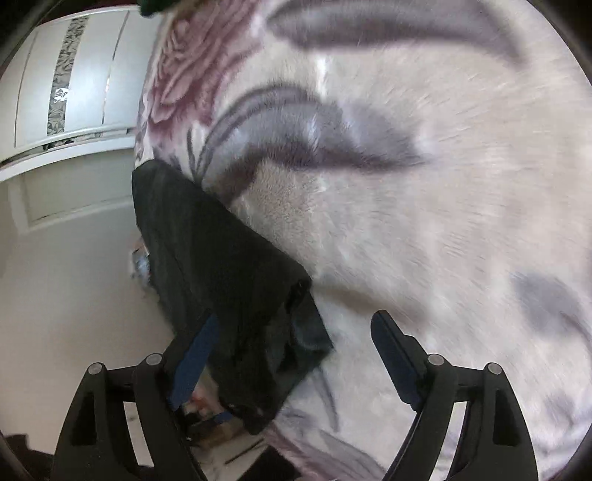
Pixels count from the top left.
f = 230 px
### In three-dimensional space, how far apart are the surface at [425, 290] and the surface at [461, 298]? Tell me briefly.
2.1 cm

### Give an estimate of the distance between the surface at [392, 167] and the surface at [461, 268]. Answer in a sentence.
I'd say 6.3 cm.

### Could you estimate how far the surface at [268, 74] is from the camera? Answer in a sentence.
Its depth is about 14.7 cm.

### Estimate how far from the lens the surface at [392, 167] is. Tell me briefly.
About 10.6 cm.

